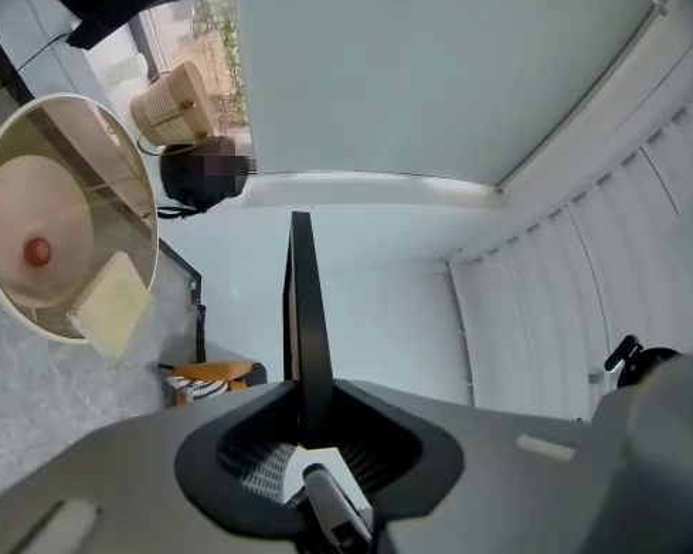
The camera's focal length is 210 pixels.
From the lens, pixel x=384, y=288 is about 6.8 feet away.
Looking at pixel x=345, y=269 and pixel x=366, y=220, the one further back is pixel x=345, y=269.
The photo places pixel x=362, y=360 at a depth of 6.0 feet.
Pixel x=486, y=354 lies at roughly 6.4 feet from the camera.
Looking through the camera, pixel x=377, y=354 is about 6.1 feet away.
The direct distance between pixel x=496, y=255 and pixel x=366, y=220 works out to 4.8 feet.
The photo places pixel x=496, y=255 at a depth of 6.2 feet.
